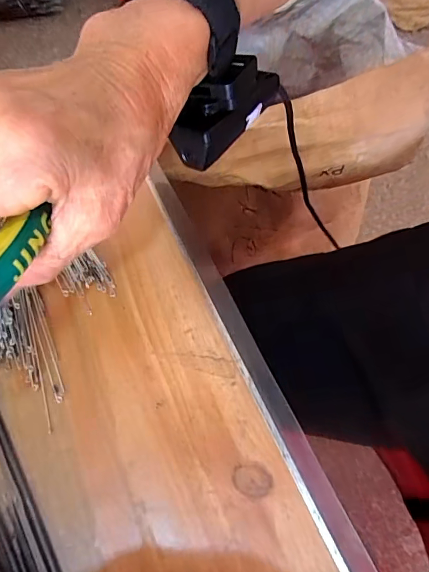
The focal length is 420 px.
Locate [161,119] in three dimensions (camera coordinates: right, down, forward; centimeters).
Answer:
(-2.3, -7.2, 17.9)

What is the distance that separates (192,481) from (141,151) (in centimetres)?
17.4

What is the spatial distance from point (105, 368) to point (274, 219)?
0.403m

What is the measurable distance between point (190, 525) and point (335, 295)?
0.814 ft

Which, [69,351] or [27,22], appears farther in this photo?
[27,22]

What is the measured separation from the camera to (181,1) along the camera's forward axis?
187 millimetres

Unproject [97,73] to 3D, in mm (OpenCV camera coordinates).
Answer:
(-47, -85, 164)

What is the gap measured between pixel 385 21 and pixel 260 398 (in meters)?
0.432

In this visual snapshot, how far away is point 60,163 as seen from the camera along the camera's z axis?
0.140m

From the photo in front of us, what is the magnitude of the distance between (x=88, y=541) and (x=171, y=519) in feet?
0.144

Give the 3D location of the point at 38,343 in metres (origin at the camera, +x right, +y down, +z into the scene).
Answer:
(-0.109, 0.035, 0.251)

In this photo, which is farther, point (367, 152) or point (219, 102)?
point (367, 152)

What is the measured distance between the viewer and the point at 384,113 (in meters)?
0.408

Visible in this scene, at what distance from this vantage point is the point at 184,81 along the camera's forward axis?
187mm

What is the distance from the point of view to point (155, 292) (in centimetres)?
27.3

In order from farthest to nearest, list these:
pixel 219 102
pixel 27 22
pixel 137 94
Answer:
pixel 27 22 > pixel 219 102 > pixel 137 94

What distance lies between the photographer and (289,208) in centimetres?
59.4

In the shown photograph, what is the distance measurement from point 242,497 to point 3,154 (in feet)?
0.666

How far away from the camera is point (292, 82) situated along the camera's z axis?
64.6cm

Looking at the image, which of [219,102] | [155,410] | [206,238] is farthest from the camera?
[206,238]

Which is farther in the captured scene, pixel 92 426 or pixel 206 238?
pixel 206 238

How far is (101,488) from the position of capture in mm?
227

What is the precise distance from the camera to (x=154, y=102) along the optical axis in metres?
0.175
